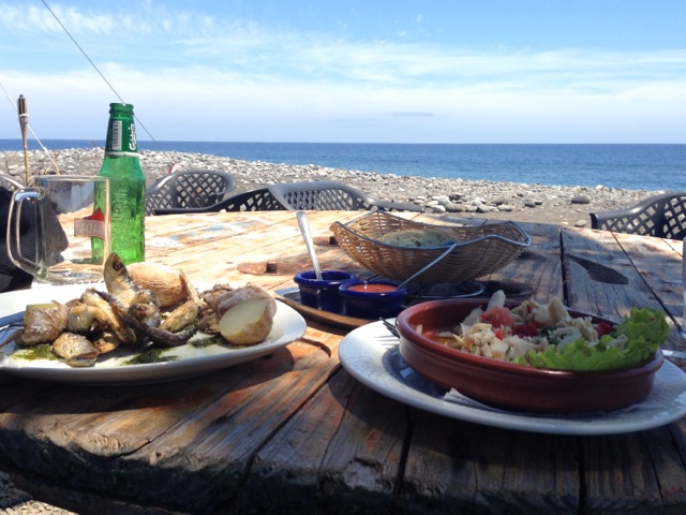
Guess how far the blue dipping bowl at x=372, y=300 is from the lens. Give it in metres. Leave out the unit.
1.166
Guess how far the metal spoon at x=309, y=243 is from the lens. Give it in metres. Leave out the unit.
1.341
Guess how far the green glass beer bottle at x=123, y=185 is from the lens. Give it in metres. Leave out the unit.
1.324
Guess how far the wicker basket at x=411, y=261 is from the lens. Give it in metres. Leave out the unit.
1.307
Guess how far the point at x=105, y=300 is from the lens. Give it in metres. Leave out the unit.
1.006
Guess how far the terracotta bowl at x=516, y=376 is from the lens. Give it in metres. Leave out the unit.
0.896
